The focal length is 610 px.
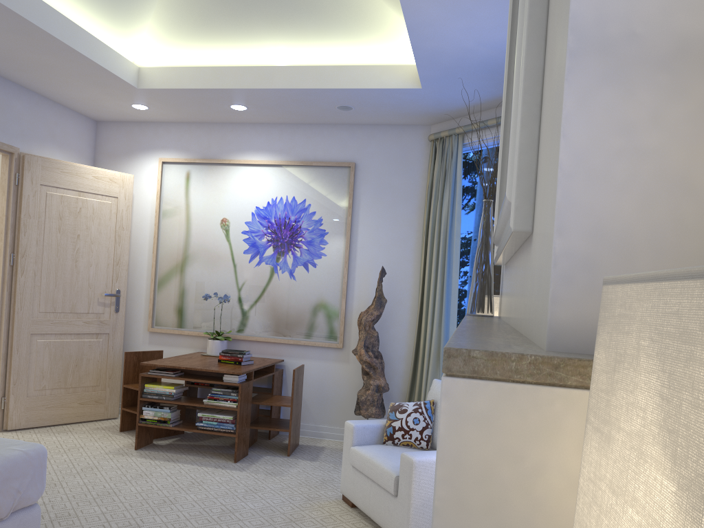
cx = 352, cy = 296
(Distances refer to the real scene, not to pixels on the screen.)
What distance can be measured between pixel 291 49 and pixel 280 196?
3.96 ft

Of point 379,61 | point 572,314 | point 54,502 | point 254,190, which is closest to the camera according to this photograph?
point 572,314

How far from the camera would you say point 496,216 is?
5.31ft

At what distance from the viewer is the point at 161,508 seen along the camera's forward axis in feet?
10.3

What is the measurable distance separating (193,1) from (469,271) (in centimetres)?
257

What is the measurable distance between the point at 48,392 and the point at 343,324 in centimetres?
230

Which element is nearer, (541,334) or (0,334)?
(541,334)

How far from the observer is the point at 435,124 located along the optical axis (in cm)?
465

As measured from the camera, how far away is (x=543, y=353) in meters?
0.59

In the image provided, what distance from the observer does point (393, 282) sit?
15.5 ft

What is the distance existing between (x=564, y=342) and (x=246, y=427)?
3.76 m

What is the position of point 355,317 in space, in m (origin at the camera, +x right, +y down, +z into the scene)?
(0.02, 0.16, 4.79)

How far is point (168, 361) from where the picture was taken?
4298 mm

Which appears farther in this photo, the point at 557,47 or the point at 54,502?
the point at 54,502

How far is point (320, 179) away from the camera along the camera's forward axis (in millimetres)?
4846

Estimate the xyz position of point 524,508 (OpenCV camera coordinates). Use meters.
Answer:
(0.16, 0.20, 0.57)

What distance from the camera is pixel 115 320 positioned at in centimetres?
498

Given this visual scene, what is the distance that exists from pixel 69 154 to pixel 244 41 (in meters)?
1.87

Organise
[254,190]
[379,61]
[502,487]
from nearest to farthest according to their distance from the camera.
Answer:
[502,487], [379,61], [254,190]

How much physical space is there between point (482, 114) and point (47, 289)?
343 cm

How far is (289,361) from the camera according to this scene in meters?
4.90

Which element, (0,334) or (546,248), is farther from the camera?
(0,334)

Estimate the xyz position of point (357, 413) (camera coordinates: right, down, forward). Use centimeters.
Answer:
(4, 87, 453)
